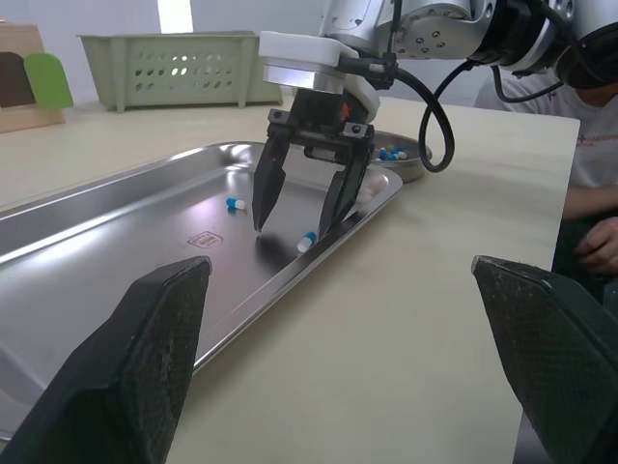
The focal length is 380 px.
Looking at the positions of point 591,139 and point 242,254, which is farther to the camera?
point 591,139

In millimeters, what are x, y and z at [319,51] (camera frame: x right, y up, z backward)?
(4, 93, -193)

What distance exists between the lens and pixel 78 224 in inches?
10.98

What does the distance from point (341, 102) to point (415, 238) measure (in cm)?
10.7

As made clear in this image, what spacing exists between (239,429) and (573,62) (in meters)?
0.330

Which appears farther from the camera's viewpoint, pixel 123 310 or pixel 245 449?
pixel 245 449

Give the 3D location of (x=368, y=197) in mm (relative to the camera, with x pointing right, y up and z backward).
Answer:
(49, 30, -322)

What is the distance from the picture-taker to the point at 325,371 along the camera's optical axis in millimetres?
167

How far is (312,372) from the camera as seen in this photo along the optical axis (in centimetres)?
16.7

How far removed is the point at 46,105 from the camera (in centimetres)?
52.1

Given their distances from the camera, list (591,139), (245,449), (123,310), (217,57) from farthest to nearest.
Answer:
(591,139)
(217,57)
(245,449)
(123,310)

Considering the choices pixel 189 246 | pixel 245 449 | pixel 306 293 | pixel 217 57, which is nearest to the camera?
pixel 245 449

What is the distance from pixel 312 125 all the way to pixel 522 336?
0.676 feet

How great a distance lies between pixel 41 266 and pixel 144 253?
2.43 inches

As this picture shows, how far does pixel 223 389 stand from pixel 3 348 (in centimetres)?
10.9

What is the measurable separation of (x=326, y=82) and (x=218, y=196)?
0.162m

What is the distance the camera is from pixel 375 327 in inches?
7.60

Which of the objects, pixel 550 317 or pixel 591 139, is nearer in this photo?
pixel 550 317

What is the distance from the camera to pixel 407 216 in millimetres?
303

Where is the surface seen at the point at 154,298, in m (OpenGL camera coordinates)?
(-0.029, -0.012, -0.071)

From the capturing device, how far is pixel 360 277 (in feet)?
0.753

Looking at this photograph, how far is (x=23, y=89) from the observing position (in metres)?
0.503

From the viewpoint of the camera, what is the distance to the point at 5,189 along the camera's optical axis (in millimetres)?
340
